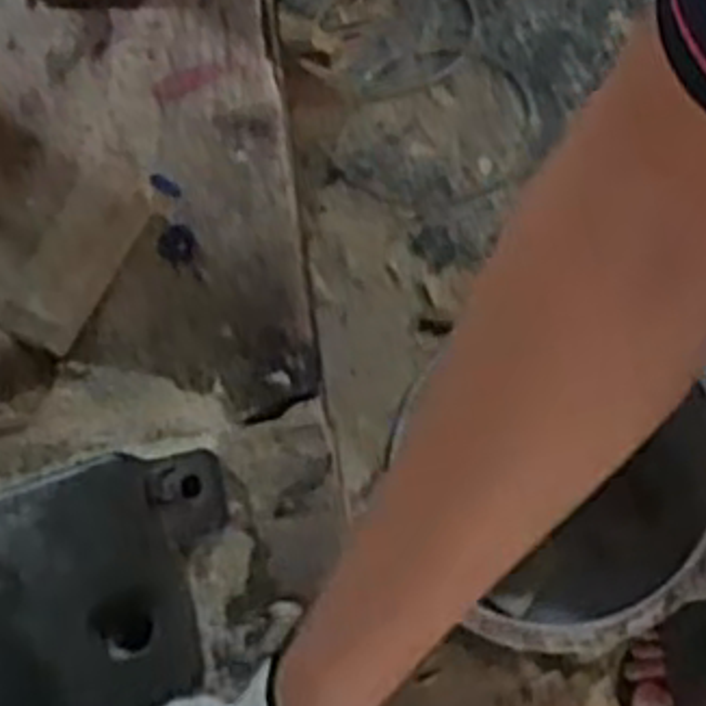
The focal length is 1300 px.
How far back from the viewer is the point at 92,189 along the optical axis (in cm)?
72.7

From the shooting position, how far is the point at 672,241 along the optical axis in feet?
1.323

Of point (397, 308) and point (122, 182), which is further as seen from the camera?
point (397, 308)

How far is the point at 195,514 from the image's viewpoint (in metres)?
0.665

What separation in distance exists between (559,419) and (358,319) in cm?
101.0

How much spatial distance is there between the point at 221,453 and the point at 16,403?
11.2 centimetres

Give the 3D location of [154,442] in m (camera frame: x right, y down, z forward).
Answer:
(-0.100, 0.045, 0.700)

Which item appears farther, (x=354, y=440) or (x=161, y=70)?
(x=354, y=440)

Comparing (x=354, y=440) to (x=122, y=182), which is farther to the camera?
(x=354, y=440)

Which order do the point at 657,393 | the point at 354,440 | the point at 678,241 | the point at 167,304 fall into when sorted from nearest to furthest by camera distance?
the point at 678,241 < the point at 657,393 < the point at 167,304 < the point at 354,440

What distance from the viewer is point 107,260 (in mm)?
693

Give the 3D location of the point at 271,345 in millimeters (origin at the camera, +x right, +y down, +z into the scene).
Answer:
(-42, -5, 707)

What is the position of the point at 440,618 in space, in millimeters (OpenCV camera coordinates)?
(33, 97, 495)

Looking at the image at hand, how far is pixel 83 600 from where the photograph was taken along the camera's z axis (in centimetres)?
62.6

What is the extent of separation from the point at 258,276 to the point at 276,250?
0.055 feet

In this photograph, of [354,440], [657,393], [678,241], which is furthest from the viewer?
[354,440]

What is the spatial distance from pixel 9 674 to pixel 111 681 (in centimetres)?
4.6

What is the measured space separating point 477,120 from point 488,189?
0.088 m

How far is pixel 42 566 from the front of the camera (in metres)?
0.631

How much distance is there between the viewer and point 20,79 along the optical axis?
2.577 ft

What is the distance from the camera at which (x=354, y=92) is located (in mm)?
1542

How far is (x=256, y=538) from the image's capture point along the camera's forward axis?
0.676 meters

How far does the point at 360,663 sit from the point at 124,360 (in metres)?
0.269
